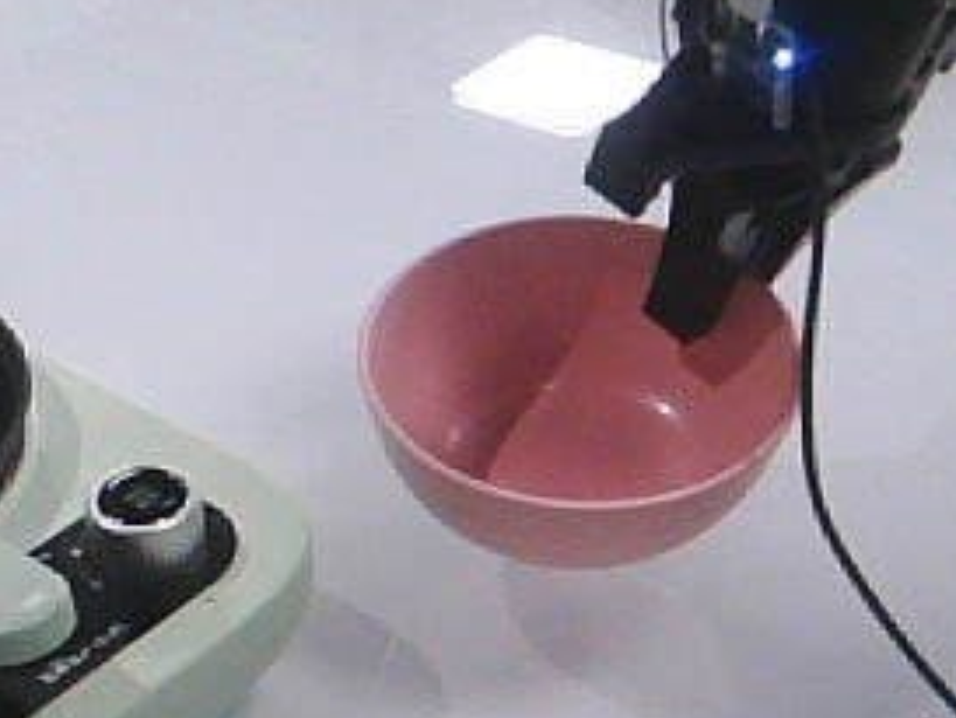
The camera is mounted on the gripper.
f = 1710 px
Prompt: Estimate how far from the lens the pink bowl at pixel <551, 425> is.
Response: 589 millimeters.

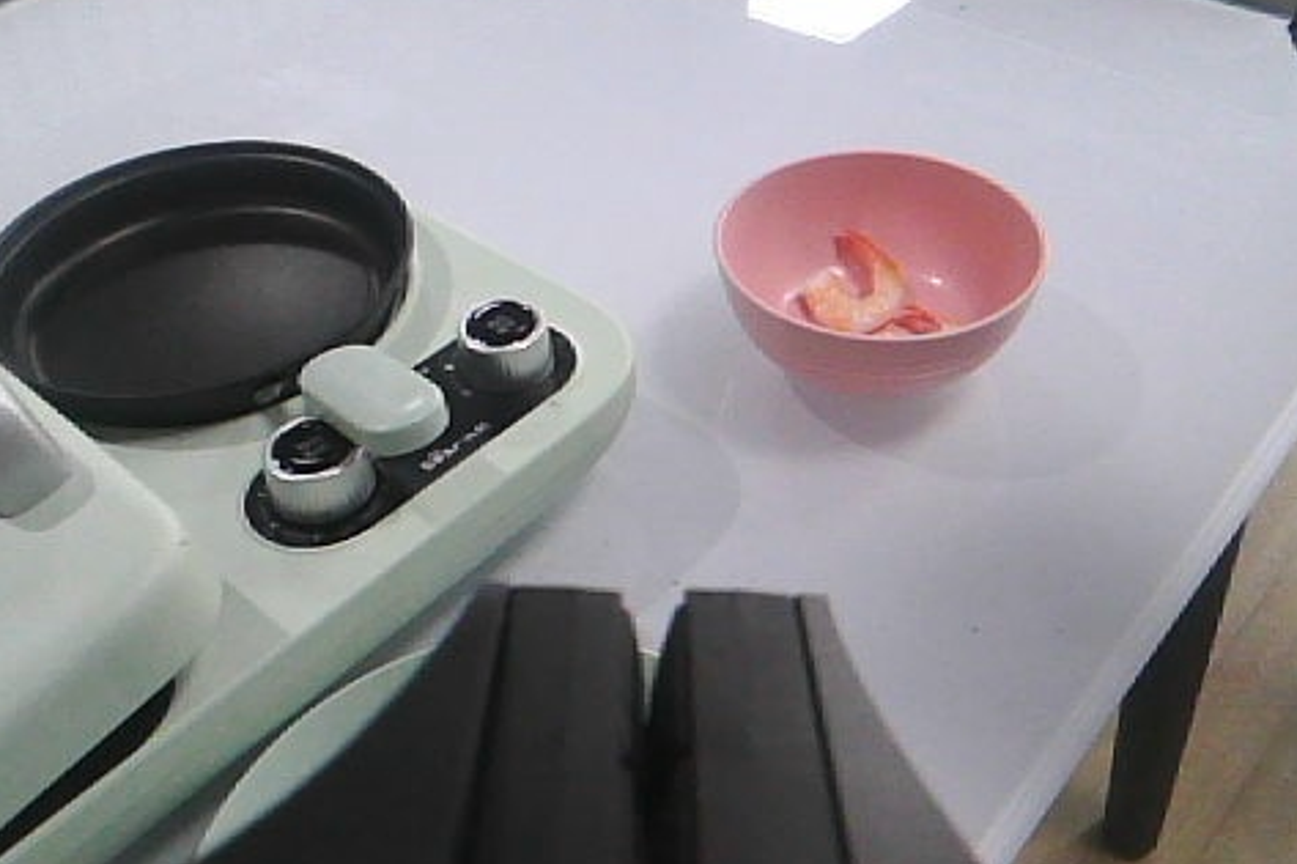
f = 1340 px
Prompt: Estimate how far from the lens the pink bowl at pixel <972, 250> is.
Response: 587 millimeters.

